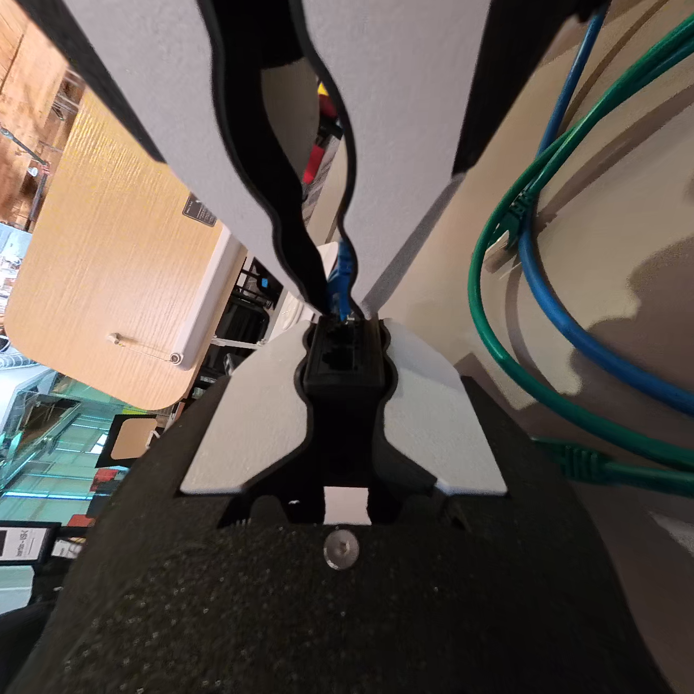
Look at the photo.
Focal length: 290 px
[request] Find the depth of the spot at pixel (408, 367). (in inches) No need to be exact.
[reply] about 4 inches
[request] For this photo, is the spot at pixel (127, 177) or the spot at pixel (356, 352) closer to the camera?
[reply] the spot at pixel (356, 352)
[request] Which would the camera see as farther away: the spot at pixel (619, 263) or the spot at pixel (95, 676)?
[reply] the spot at pixel (619, 263)
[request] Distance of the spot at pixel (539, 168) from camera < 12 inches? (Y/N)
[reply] Y
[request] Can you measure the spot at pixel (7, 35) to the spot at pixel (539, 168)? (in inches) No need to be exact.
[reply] about 232 inches
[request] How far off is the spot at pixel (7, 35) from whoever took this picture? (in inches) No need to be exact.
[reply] about 126 inches
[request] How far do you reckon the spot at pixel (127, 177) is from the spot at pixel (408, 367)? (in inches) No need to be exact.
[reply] about 16 inches
